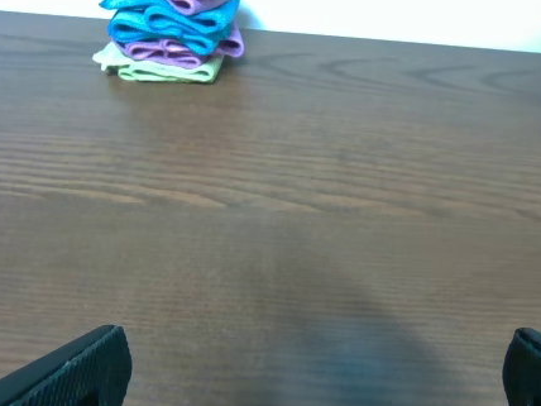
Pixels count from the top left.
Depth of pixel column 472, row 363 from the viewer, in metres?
Close to 0.232 metres.

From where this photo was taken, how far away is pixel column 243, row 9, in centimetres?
58.1 centimetres.

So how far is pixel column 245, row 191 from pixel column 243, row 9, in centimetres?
Close to 35.7 centimetres.

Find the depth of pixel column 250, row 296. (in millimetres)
About 267 millimetres.

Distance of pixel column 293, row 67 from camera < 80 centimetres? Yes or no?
yes

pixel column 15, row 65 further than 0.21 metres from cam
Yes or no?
yes

